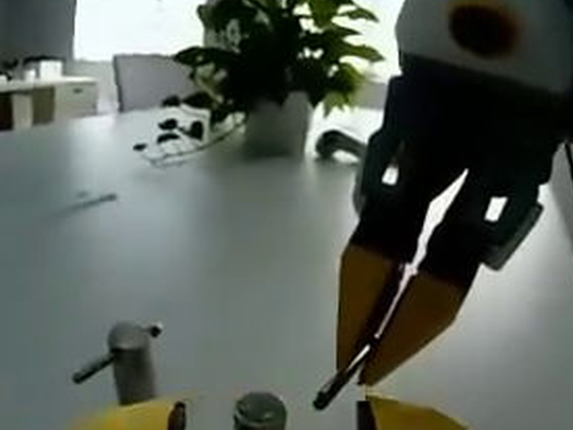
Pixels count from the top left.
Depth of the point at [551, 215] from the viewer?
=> About 68.0 cm.
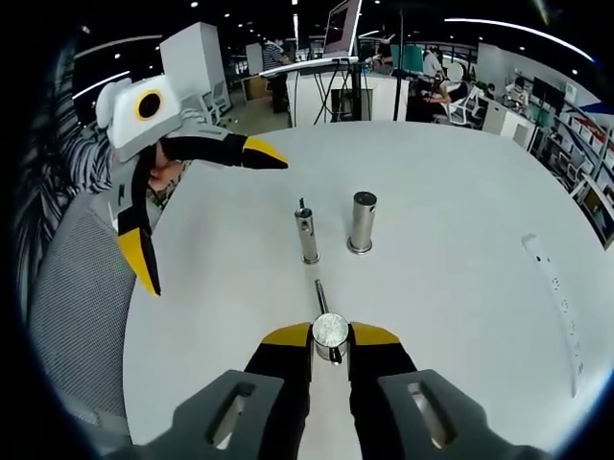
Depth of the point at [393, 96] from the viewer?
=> About 151.4 cm.
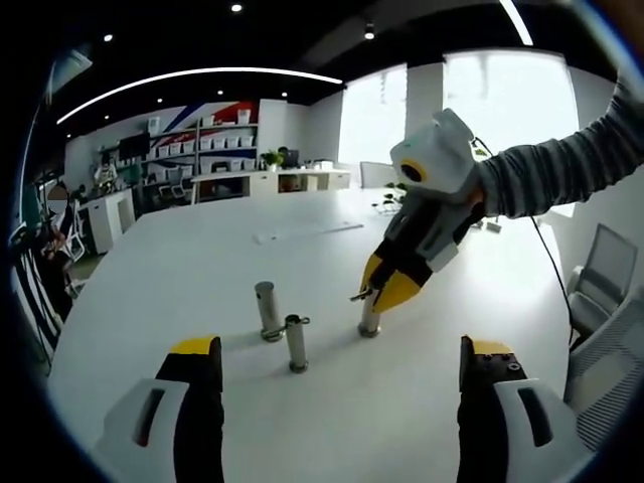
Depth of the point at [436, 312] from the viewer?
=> About 26.1 cm.
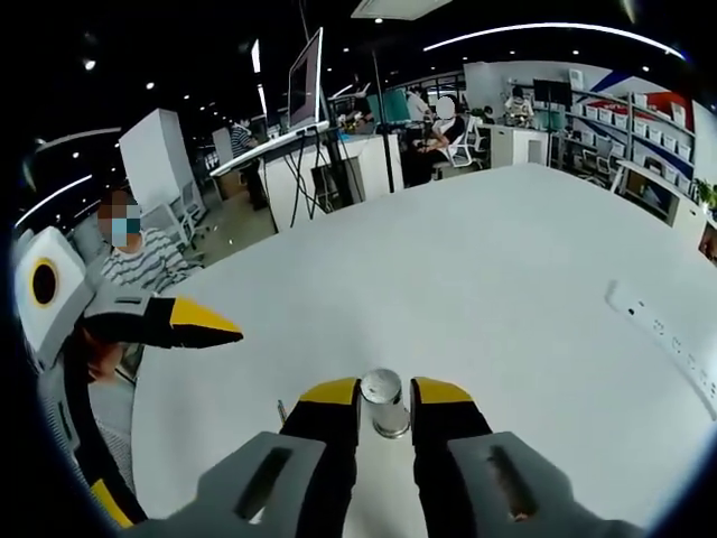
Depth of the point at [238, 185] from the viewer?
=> About 369.0 cm.
